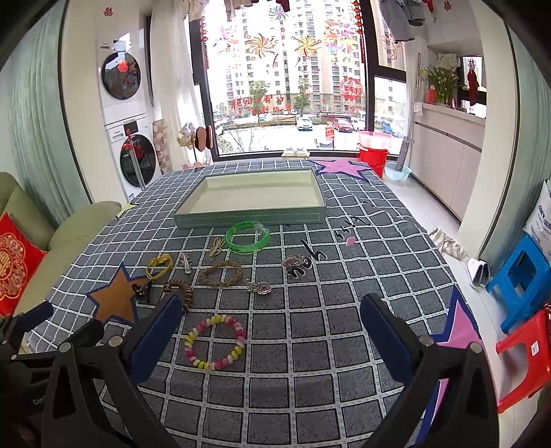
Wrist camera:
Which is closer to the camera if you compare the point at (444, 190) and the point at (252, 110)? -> The point at (444, 190).
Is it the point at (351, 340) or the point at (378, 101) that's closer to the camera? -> The point at (351, 340).
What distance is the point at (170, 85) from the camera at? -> 1.63 m.
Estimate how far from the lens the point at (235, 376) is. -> 0.18 m.
